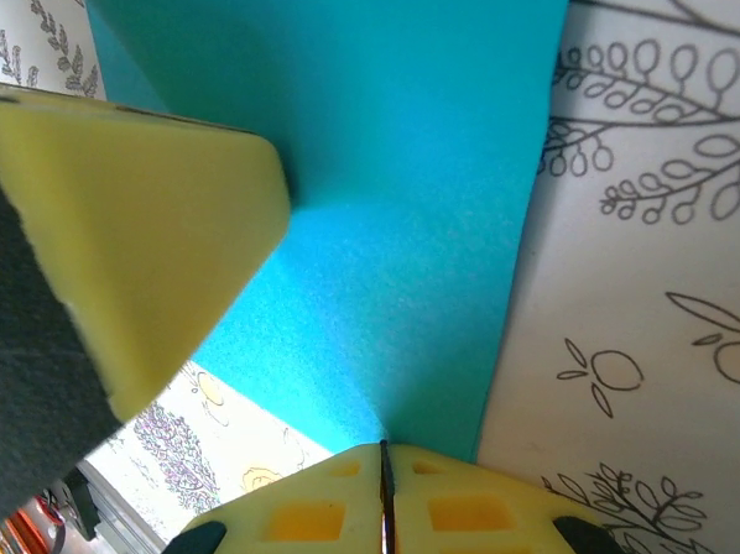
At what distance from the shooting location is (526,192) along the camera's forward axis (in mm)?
55

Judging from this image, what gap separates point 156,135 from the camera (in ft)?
0.175

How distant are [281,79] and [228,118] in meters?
0.015

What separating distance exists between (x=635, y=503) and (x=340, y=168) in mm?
62

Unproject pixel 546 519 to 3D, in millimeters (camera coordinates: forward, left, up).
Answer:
(61, -23, -31)

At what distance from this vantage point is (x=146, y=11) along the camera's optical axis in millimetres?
85

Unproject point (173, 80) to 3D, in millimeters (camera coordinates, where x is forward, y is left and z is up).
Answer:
(88, 36, 36)

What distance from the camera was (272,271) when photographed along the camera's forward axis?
92mm

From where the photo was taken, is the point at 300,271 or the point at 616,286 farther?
the point at 300,271

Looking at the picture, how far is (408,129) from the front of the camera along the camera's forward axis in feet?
0.203

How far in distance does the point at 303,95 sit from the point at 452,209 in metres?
0.028

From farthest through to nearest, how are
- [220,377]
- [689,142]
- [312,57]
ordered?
[220,377] > [312,57] > [689,142]

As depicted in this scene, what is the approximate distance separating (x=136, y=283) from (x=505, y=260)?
1.69 inches

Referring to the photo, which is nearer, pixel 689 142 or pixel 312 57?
pixel 689 142

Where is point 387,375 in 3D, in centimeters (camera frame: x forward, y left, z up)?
(8.3, -0.3, -1.7)

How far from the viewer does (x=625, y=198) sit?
49 millimetres

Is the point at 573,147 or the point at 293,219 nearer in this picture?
the point at 573,147

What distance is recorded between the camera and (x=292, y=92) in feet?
0.235

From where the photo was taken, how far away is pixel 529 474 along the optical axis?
7.3 cm

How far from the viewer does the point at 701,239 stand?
0.047 m

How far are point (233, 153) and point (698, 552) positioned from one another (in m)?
0.080

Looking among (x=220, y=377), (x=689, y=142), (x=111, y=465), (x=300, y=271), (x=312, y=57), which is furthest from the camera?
(x=111, y=465)
